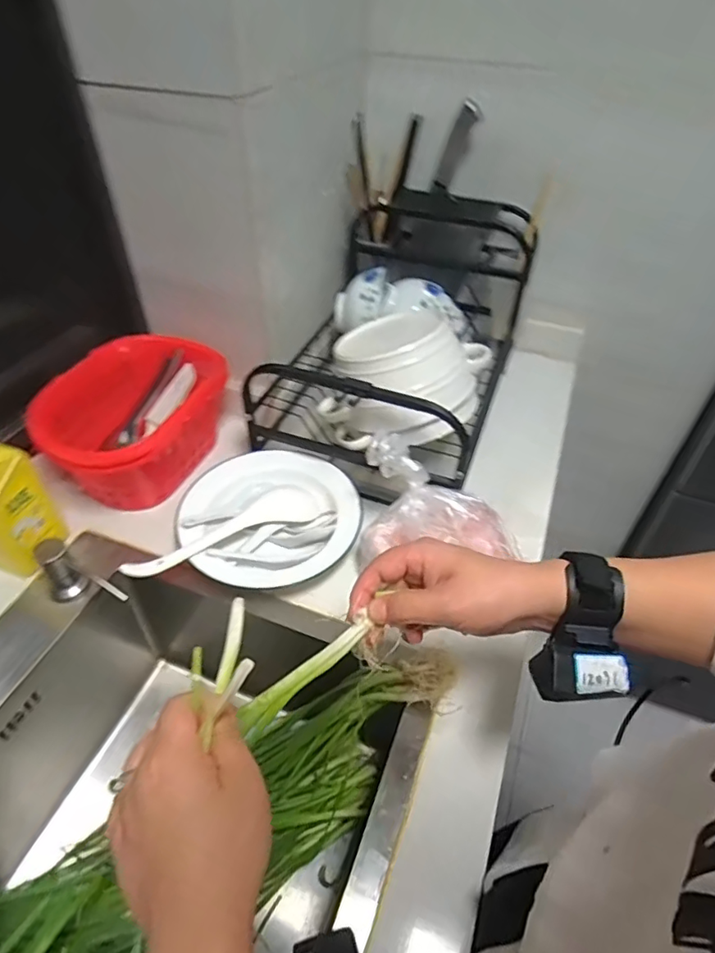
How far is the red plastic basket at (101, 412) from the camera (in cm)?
66.1
